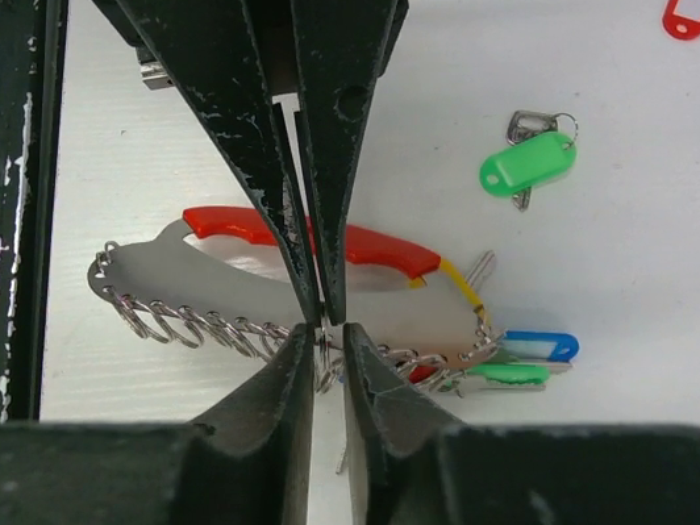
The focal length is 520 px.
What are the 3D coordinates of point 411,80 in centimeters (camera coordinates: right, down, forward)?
(3.1, -9.4, 26.8)

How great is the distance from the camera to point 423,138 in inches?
10.24

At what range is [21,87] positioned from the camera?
10.31 inches

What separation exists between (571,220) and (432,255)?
7.9cm

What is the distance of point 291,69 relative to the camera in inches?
4.33

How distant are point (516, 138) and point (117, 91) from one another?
20.6 centimetres

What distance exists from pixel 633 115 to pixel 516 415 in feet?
0.539

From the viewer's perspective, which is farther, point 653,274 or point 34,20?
point 34,20

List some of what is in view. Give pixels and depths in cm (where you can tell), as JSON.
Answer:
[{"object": "blue tag", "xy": [541, 346], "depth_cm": 22.6}, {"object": "green-tagged key", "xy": [528, 169], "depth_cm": 25.0}, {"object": "red band", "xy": [378, 250]}]

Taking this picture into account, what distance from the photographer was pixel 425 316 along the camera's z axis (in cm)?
19.4

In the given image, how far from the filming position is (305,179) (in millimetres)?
129

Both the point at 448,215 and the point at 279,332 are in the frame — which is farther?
the point at 448,215

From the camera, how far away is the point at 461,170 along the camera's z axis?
0.256 m

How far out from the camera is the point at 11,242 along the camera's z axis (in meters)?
0.241

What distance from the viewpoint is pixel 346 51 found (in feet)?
0.338

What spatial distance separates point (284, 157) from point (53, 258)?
0.174 m

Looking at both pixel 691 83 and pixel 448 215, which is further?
pixel 691 83

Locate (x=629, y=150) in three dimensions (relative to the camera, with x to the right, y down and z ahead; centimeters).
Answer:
(14.0, -5.6, 26.1)
